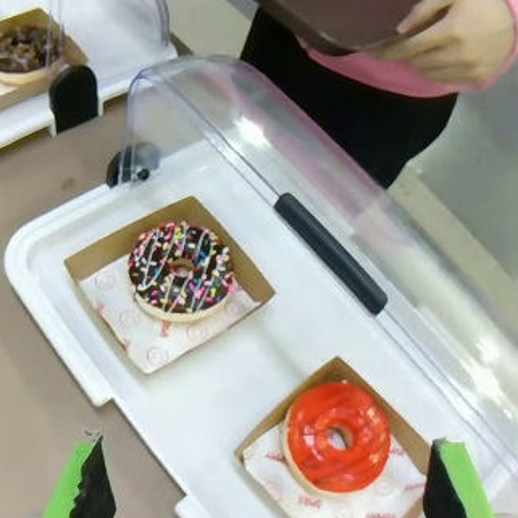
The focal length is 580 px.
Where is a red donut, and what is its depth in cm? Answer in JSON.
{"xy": [342, 465], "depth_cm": 45.4}
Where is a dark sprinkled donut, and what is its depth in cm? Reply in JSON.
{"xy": [20, 50], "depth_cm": 60.6}
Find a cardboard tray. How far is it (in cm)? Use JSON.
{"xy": [336, 370], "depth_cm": 49.5}
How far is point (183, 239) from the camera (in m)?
0.515
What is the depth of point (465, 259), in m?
1.918
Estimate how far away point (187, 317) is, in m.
0.492
